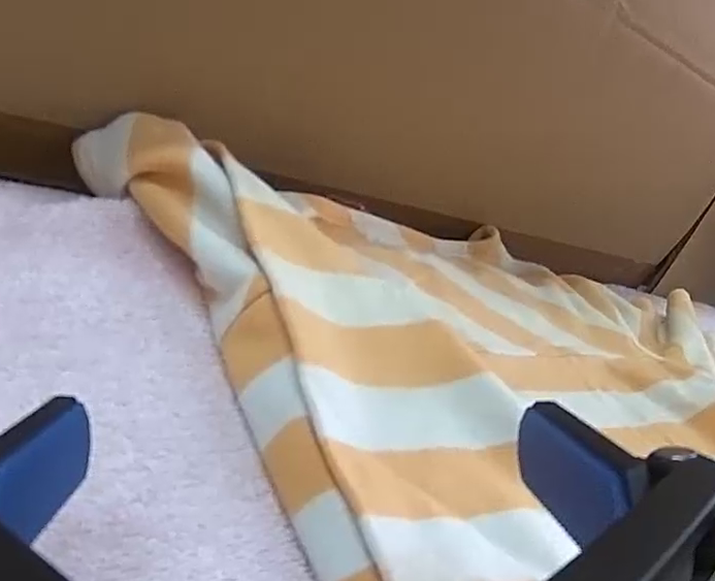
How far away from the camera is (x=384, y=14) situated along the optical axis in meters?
0.318

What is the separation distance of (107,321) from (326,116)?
0.155m

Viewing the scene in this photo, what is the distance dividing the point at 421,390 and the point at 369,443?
4.1cm

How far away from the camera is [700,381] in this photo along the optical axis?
1.183 ft

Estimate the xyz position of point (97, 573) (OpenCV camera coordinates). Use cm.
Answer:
(-5.5, 6.2, 15.4)

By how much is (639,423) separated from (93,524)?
246mm

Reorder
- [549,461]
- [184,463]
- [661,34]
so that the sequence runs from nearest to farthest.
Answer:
1. [549,461]
2. [184,463]
3. [661,34]

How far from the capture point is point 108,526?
16.6 cm

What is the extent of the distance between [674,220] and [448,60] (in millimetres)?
264

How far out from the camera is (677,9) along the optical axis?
38.6 centimetres

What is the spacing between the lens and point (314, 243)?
0.289m

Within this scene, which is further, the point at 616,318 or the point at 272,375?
the point at 616,318

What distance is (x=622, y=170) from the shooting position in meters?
0.459

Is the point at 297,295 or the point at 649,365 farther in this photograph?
the point at 649,365

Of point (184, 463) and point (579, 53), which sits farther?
point (579, 53)

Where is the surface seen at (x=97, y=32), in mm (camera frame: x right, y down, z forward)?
(-98, -97, 270)

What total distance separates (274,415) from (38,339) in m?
0.071

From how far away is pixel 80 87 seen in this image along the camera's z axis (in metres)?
0.281

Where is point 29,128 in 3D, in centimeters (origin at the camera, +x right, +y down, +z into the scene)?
(-12.9, -6.3, 28.1)

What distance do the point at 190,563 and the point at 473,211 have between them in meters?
0.297

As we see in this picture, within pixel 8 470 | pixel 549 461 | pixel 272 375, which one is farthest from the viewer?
pixel 272 375

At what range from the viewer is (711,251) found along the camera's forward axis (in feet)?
1.915

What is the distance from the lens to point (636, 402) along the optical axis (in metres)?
0.344
